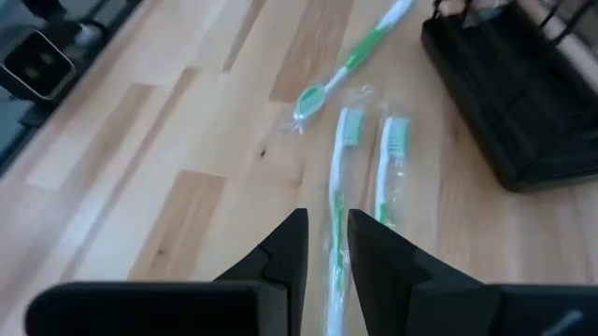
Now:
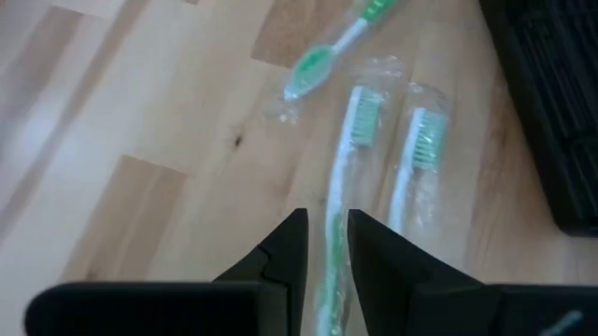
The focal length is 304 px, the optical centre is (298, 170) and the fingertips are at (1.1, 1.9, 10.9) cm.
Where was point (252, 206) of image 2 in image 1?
[275, 196]
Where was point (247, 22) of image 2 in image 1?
[264, 79]
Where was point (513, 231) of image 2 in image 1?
[472, 196]
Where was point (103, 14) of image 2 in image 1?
[166, 85]
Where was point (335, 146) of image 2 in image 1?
[332, 148]
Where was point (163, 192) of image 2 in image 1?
[209, 192]
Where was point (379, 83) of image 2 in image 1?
[360, 105]
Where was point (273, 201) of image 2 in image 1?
[289, 191]
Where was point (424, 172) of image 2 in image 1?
[397, 157]
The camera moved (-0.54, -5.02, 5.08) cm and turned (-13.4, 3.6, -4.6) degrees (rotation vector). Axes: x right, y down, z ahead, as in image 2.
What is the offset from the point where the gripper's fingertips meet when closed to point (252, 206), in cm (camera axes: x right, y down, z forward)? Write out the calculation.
Same point in image 1: (275, 196)
Lens distortion: small
Corrected for the turn = (275, 196) rotated by (13.4, -3.6, 4.6) degrees = (256, 122)
Parallax in y = 122 - 206 = -84 px
Pixels from centre = 122 - 170 = -48 px
Depth = (focal length * move down - pixels from centre * move ahead) / parallax = (304 * (-5.02) - (-48) * 5.08) / (-84) = (-1526.08 - (-243.84)) / (-84) = -1282.24 / (-84) = 15.3 cm
Right of the camera = (x - centre x) * depth / focal length = (252 - 298) * 15.3 / 304 = -2.3 cm
Down from the camera = (y - centre y) * depth / focal length = (206 - 170) * 15.3 / 304 = 1.8 cm
From the fingertips = (right, down, depth) - fingertips = (-2.3, 1.8, 15.3) - (1.1, 1.9, 10.9) = (-3.4, -0.1, 4.4) cm
Between the fingers? no
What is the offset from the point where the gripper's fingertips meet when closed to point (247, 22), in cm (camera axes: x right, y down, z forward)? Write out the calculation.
Same point in image 1: (264, 79)
Lens distortion: small
Corrected for the turn = (264, 79) rotated by (13.4, -3.6, 4.6) degrees = (251, -11)
Parallax in y = -11 - 22 = -33 px
Pixels from centre = -11 - 170 = -181 px
Depth = (focal length * move down - pixels from centre * move ahead) / parallax = (304 * (-5.02) - (-181) * 5.08) / (-33) = (-1526.08 - (-919.48)) / (-33) = -606.6 / (-33) = 18.4 cm
Right of the camera = (x - centre x) * depth / focal length = (247 - 298) * 18.4 / 304 = -3.1 cm
Down from the camera = (y - centre y) * depth / focal length = (22 - 170) * 18.4 / 304 = -9.0 cm
From the fingertips = (right, down, depth) - fingertips = (-3.1, -9.0, 18.4) - (1.1, 1.9, 10.9) = (-4.2, -10.9, 7.5) cm
Between the fingers? no
